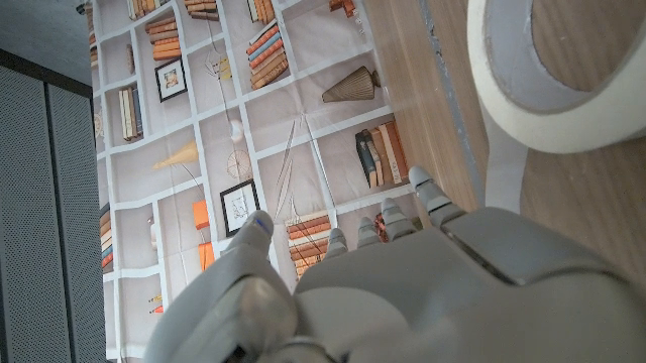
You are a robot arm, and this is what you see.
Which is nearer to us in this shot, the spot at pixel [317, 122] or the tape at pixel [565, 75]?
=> tape at pixel [565, 75]
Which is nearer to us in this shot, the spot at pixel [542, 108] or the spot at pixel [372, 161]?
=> spot at pixel [542, 108]
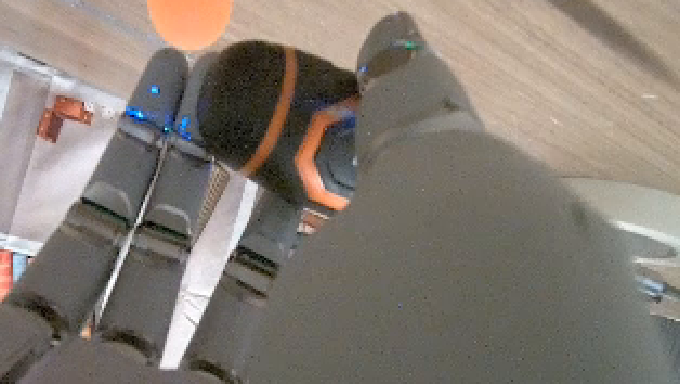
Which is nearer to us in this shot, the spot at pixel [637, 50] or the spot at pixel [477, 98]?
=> spot at pixel [637, 50]
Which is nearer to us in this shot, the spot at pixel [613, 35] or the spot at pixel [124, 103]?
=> spot at pixel [613, 35]
